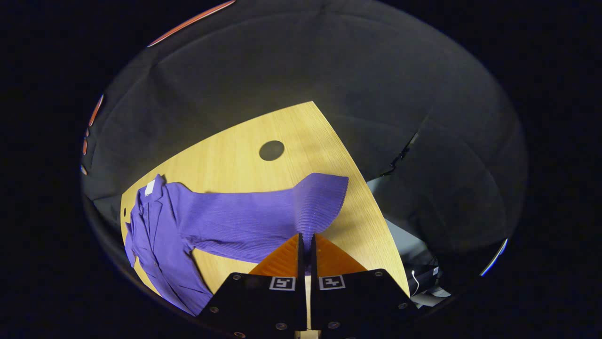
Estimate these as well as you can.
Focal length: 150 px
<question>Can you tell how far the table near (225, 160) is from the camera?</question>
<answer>Around 30.4 centimetres.</answer>
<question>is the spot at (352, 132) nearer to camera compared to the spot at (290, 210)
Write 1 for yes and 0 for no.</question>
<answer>0</answer>
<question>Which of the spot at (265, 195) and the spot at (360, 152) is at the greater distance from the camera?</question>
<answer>The spot at (360, 152), by depth.</answer>
